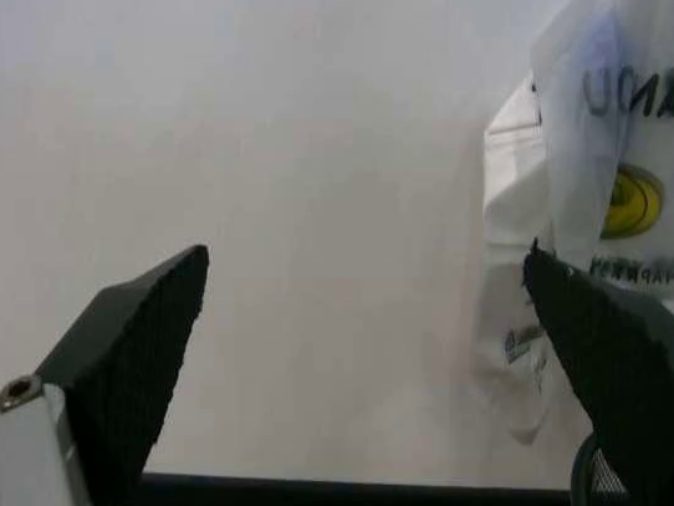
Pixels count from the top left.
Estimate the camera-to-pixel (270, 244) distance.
about 460 millimetres
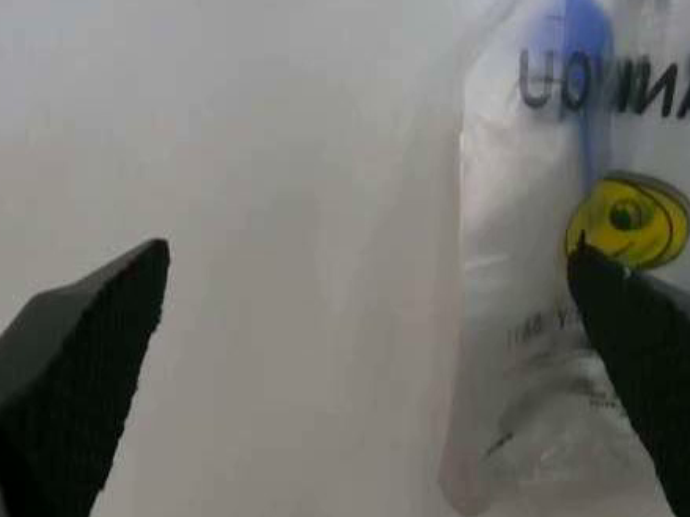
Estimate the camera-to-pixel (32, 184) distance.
about 384 millimetres
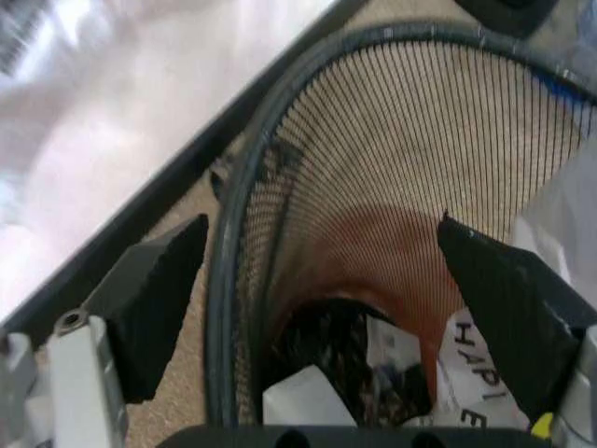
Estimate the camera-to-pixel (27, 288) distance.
about 224 millimetres
